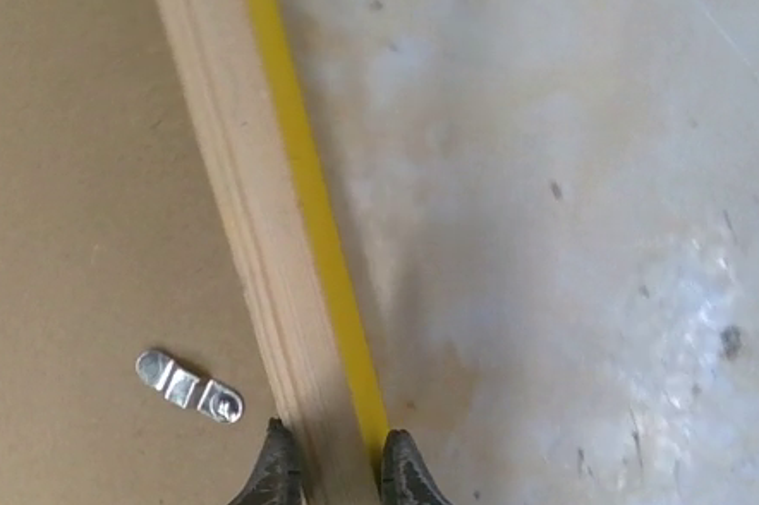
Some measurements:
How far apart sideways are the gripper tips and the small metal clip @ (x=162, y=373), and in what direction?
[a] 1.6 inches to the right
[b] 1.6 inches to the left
b
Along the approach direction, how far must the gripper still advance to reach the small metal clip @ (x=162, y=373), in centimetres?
1.7 centimetres
